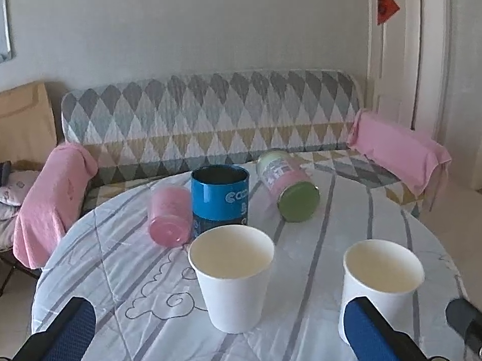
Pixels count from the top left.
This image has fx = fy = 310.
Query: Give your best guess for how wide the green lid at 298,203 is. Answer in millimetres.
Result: 62 mm
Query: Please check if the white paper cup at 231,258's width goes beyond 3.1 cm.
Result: yes
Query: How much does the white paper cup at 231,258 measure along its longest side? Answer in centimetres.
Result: 9.8 cm
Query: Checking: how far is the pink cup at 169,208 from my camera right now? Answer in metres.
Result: 0.386 m
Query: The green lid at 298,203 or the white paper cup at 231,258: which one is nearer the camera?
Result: the white paper cup
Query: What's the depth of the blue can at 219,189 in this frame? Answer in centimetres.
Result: 31.5 cm
